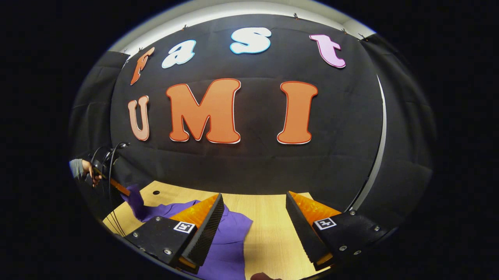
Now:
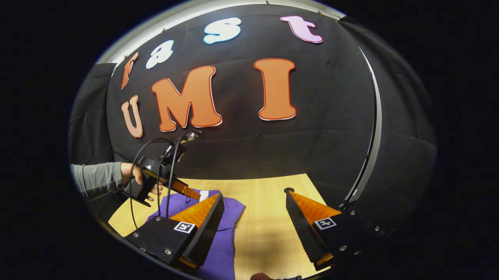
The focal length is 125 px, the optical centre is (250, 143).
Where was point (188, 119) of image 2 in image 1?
[204, 132]
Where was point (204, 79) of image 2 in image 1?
[227, 93]
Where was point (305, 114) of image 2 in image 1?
[318, 140]
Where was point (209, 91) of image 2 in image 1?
[231, 107]
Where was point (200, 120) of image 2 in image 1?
[217, 135]
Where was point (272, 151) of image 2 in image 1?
[282, 172]
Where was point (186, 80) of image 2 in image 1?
[207, 91]
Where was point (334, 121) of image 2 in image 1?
[342, 147]
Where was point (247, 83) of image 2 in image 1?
[271, 104]
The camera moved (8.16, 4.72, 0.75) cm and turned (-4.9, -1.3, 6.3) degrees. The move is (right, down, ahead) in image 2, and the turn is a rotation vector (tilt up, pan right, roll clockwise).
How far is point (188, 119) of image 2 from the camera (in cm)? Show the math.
Same point in image 1: (204, 132)
Lens distortion: too large to triangulate
Depth ≈ 50.0 cm
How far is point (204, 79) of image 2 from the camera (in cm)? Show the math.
Same point in image 1: (227, 93)
Lens distortion: too large to triangulate
Depth ≈ 42.0 cm
